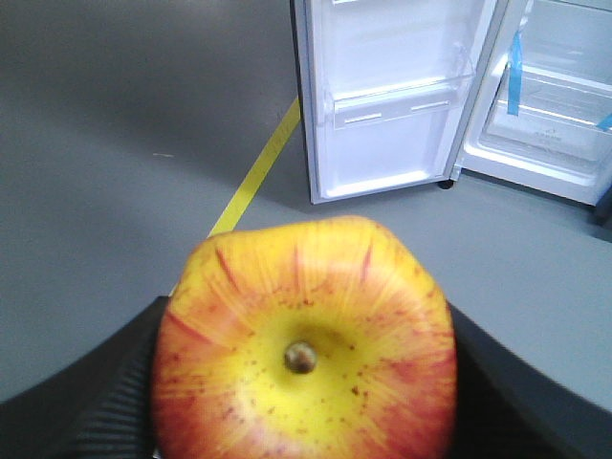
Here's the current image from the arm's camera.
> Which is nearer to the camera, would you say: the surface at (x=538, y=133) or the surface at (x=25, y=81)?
the surface at (x=538, y=133)
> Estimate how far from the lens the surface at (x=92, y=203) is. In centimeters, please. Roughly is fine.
139cm
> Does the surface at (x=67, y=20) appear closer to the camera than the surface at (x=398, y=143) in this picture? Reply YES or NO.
NO
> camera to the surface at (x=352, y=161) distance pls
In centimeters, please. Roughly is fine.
114cm
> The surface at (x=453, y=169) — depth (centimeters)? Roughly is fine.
129cm
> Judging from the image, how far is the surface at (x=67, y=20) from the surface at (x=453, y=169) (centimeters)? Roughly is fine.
163cm
